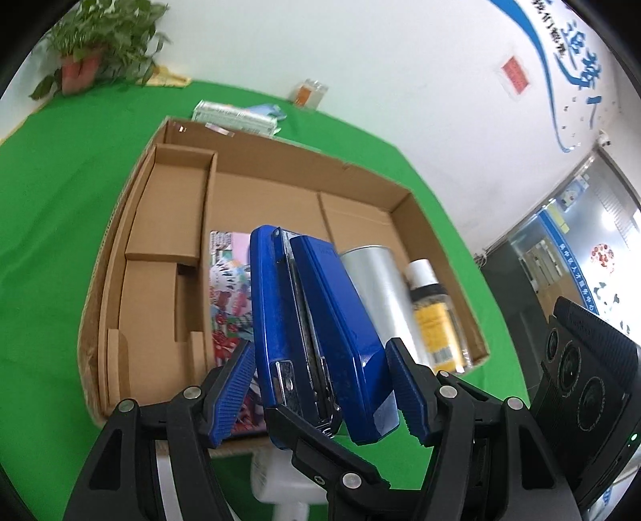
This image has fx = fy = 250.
Prompt: Would you say point (360, 404) or point (515, 245) is farther from the camera?
Response: Point (515, 245).

Prompt: Point (363, 338) vs point (418, 374), which is nearer the lens?
Response: Point (418, 374).

Prompt: I'd like the distance from the camera to point (194, 154).
Response: Approximately 25.6 centimetres.

Prompt: Along the viewing direction, how far away is point (498, 234)?
Response: Approximately 227.7 centimetres.

Prompt: Tell me how far into the scene point (485, 178) sits, measured from the camera.
Response: Approximately 144.4 centimetres.

Prompt: From point (194, 154), how far is point (418, 374)?
Response: Approximately 32.6 centimetres.

